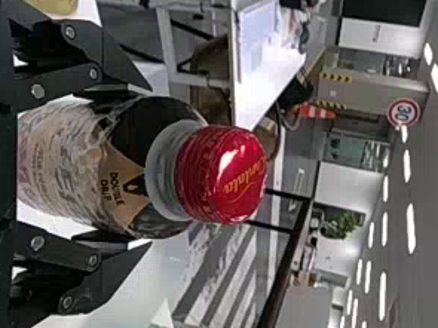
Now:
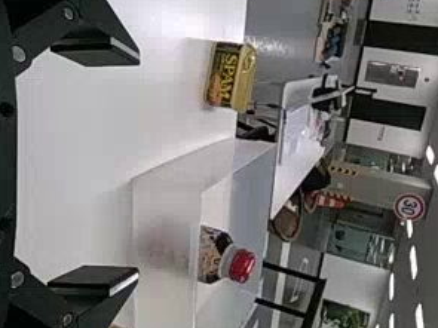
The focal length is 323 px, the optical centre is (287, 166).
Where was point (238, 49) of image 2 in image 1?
out of view
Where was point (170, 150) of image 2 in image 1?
out of view
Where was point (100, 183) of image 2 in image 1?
out of view
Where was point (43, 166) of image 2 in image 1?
out of view
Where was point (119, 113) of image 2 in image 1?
out of view
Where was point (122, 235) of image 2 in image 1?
out of view
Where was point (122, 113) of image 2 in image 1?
out of view
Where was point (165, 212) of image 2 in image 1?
out of view
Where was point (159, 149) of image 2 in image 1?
out of view
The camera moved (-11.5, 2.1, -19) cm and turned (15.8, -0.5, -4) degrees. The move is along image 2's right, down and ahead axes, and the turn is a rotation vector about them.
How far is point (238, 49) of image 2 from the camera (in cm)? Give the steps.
In image 1: out of view, so can't triangulate
Depth ≈ 45.6 cm
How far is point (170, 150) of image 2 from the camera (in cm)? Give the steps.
In image 1: out of view, so can't triangulate
Depth ≈ 41.7 cm
